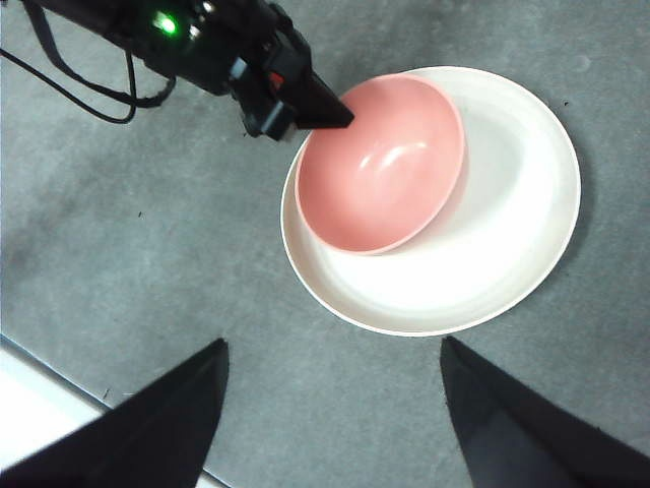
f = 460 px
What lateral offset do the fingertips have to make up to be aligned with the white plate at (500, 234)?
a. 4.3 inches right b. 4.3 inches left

a

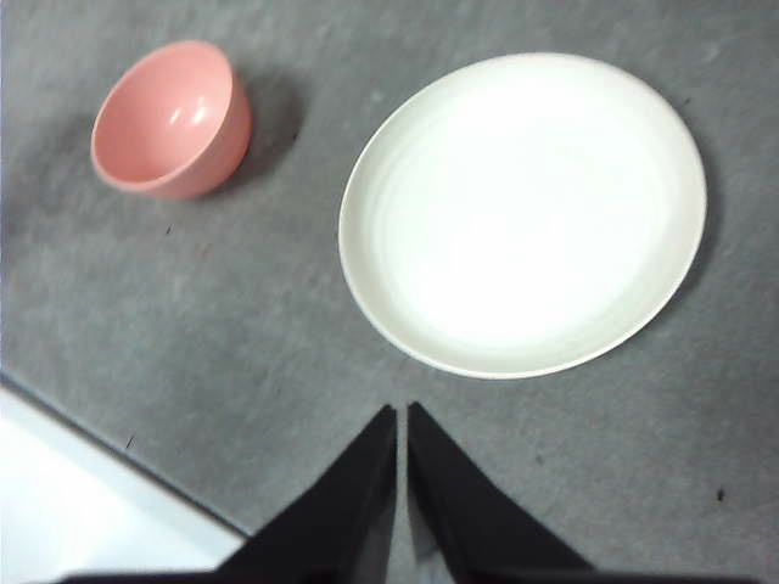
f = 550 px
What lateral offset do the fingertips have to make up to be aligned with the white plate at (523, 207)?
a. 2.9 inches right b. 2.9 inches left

a

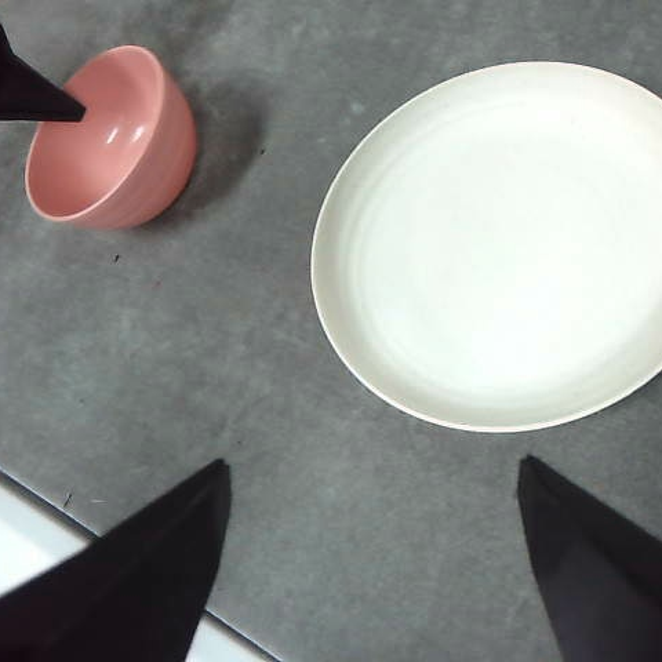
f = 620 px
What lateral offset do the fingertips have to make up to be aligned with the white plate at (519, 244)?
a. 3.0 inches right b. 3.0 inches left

a

